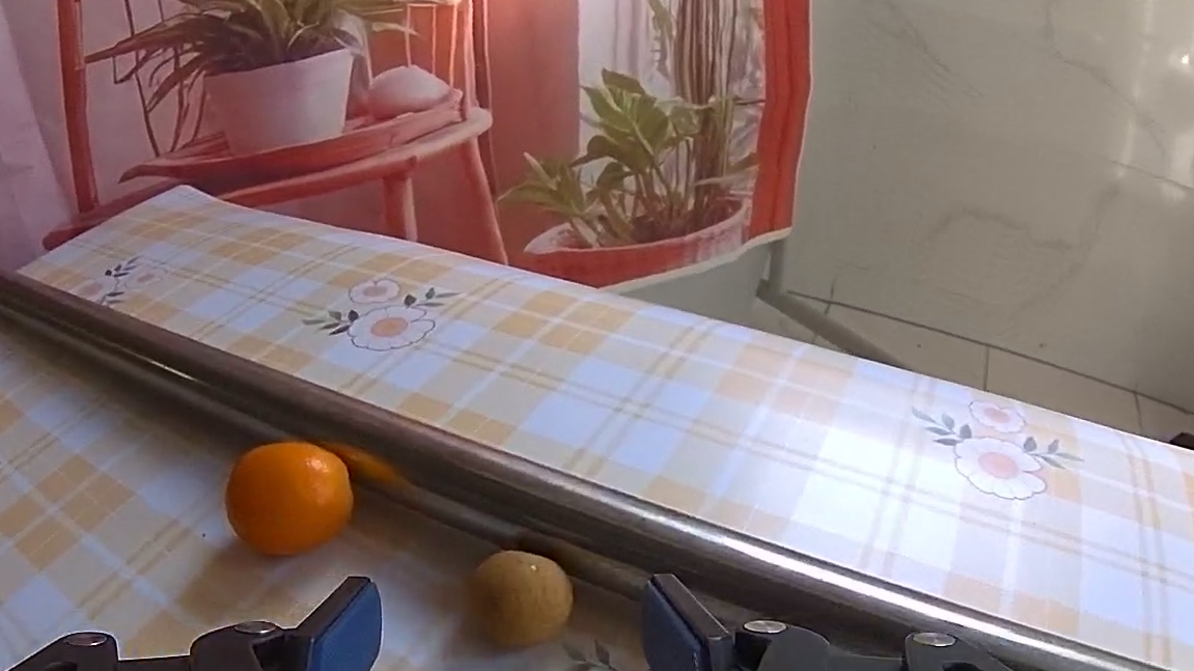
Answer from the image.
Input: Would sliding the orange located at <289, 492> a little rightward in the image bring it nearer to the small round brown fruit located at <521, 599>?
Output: yes
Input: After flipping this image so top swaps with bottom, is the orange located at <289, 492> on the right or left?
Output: left
